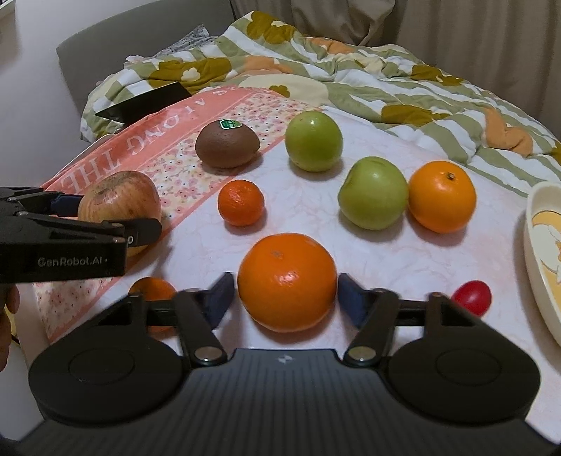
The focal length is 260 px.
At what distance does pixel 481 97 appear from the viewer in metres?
0.708

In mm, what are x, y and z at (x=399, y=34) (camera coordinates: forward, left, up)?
(973, -576, 903)

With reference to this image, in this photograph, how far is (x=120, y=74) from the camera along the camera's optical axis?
772 mm

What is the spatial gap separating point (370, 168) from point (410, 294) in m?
0.091

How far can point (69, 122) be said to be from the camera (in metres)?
0.833

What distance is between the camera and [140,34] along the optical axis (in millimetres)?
932

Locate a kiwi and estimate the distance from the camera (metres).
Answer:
(227, 144), 0.229 metres

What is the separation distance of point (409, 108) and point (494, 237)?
1.841ft

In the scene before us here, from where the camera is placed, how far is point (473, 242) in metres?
0.176

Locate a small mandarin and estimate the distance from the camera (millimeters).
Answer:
(241, 202), 188 millimeters

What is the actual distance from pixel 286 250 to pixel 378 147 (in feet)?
0.620

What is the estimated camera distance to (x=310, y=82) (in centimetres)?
70.0

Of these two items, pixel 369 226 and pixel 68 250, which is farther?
pixel 369 226

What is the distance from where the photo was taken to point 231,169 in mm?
252

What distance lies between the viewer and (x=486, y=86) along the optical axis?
86.7cm

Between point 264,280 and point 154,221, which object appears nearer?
point 264,280

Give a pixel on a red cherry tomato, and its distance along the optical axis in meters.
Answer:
(472, 297), 0.126 meters

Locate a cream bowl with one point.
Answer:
(536,253)

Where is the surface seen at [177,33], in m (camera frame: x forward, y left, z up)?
(1.085, 0.578, 0.993)

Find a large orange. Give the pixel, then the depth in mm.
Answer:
(286, 281), 114 mm

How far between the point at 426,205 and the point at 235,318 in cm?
15.3
